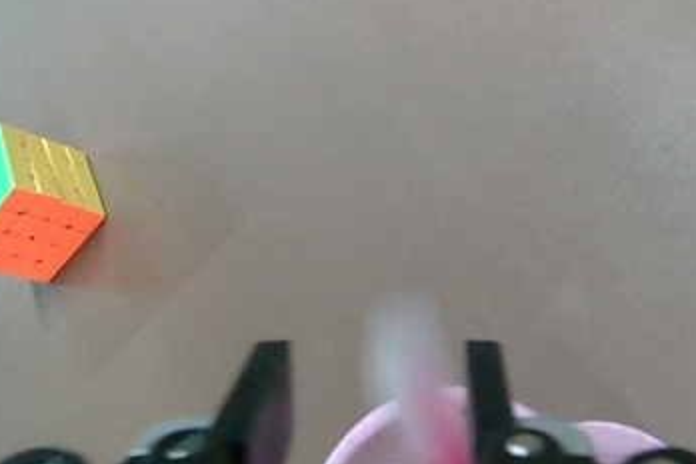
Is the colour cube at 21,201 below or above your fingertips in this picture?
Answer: above
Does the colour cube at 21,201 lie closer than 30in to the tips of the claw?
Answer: yes
